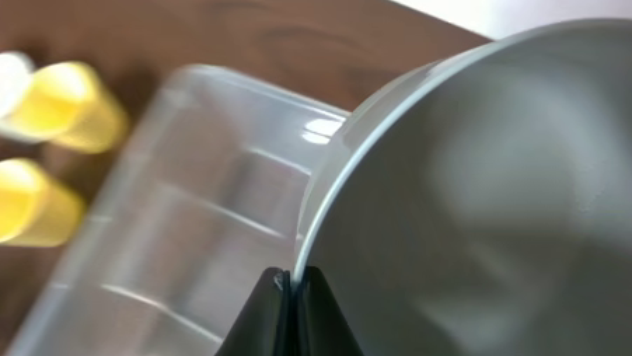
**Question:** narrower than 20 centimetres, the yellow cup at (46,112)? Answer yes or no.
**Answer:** Yes

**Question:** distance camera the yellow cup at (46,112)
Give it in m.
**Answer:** 0.450

